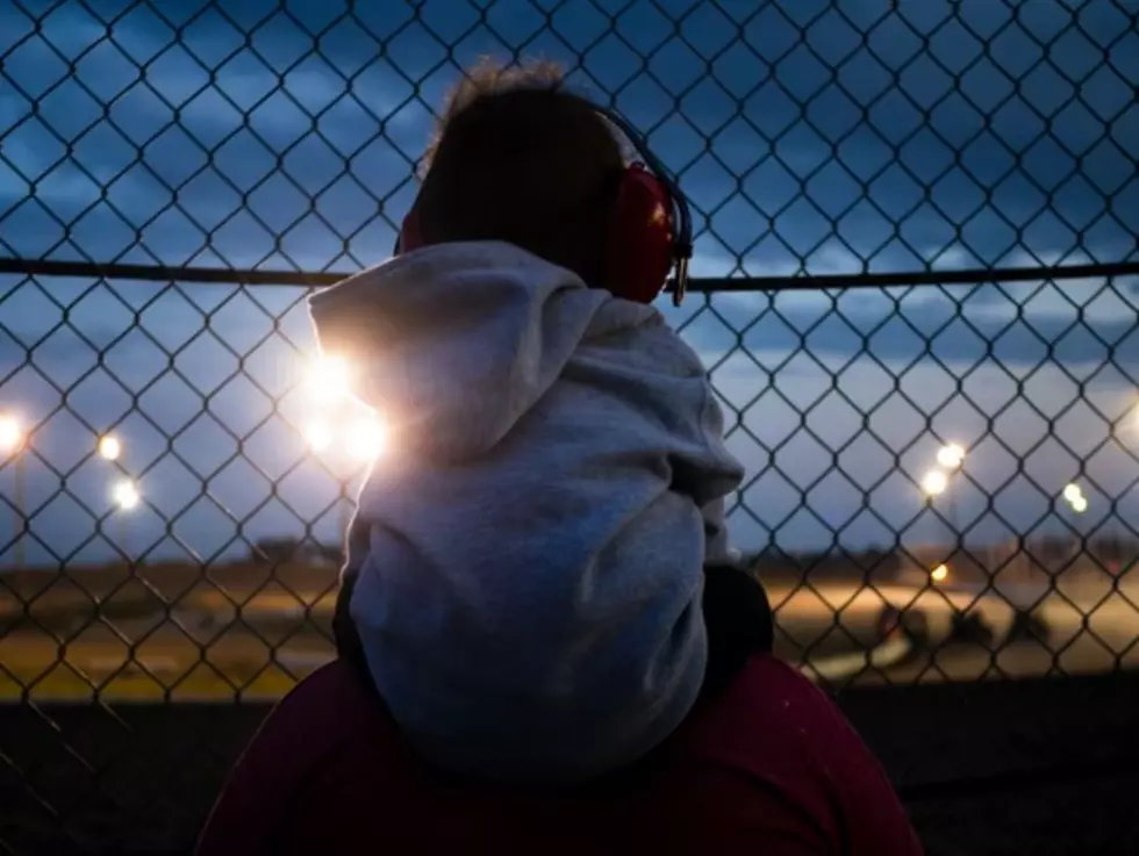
The gray hooded sweatshirt at (529, 511) is at a depth of 1047 mm.
The camera's distance to the red ear protection headphones at (630, 228) comes out to 1212 mm.
The distance between the lens and the red shirt at (651, 806) is 1076 mm.
